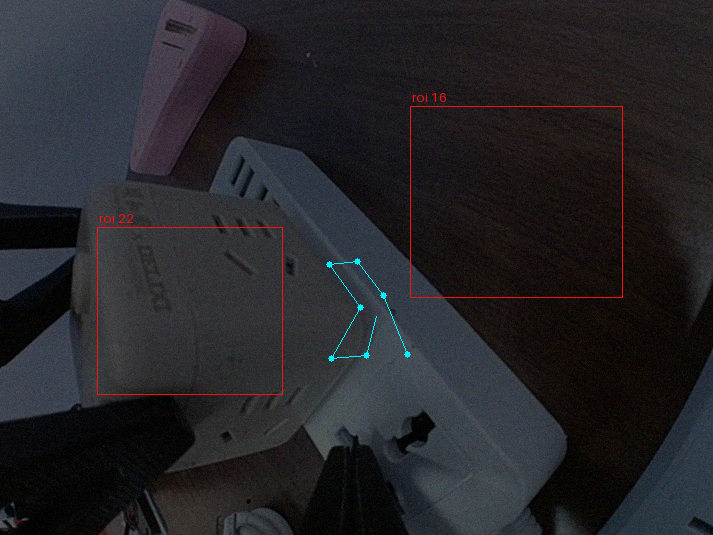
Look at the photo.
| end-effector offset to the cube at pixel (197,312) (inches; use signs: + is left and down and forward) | 1.1, -1.9, -0.2 |
